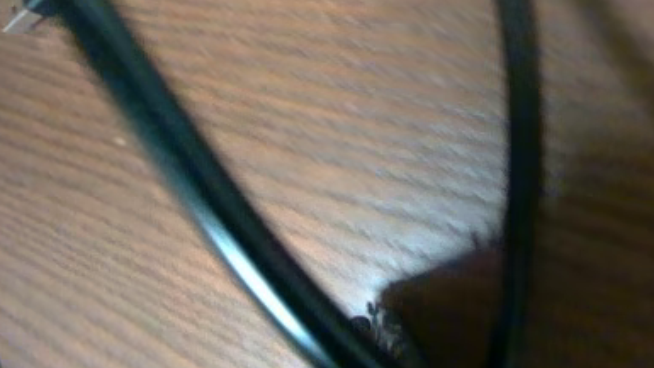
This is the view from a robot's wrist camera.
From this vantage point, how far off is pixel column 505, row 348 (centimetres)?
8.7

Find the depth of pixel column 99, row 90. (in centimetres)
13.2

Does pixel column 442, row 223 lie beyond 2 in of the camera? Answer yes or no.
Yes.

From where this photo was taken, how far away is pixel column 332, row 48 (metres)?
0.100

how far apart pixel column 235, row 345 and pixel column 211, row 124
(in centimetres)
4.6

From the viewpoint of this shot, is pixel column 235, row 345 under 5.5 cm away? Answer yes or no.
No.

